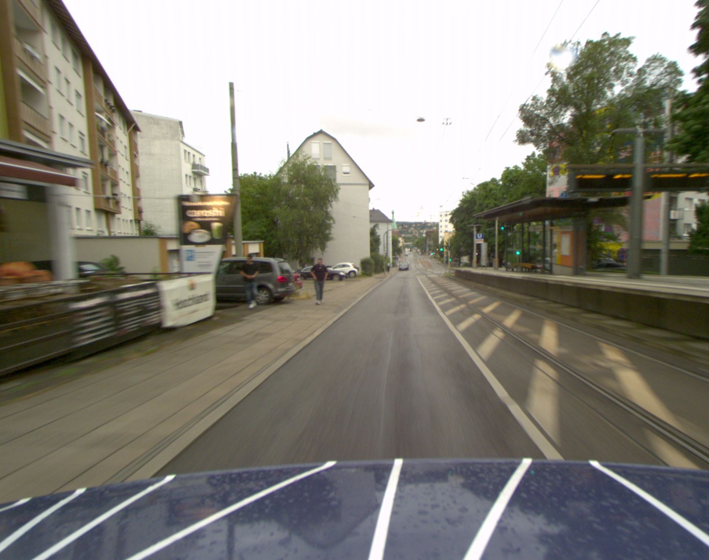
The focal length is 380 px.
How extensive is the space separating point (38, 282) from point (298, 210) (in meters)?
28.7

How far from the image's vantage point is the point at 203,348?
311 inches

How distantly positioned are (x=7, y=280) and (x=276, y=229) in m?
37.9

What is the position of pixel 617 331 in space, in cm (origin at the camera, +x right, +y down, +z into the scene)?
(623, 121, 829)

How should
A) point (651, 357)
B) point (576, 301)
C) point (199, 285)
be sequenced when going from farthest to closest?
1. point (576, 301)
2. point (199, 285)
3. point (651, 357)

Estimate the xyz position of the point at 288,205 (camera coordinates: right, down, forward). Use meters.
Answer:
(-6.23, -7.39, 38.58)

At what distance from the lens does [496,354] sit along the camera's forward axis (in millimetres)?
8450

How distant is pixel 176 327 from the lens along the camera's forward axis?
8.27 meters

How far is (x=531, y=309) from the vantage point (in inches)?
570

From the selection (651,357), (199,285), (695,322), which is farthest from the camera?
(199,285)

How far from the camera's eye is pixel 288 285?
46.8 ft

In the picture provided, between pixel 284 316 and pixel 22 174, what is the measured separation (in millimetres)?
6639

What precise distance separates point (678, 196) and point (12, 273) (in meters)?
15.9

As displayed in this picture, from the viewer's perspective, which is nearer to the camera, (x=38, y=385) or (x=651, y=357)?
(x=38, y=385)

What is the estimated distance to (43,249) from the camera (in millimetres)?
9577

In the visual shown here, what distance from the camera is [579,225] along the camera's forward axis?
12.8m

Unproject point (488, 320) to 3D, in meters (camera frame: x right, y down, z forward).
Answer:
(5.24, 1.54, 14.14)

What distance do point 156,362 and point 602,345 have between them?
30.6ft

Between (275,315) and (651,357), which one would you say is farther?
(275,315)

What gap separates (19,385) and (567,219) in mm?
13932

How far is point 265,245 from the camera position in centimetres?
3945

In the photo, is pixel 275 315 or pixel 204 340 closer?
pixel 204 340

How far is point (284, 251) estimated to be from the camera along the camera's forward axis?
40750 mm
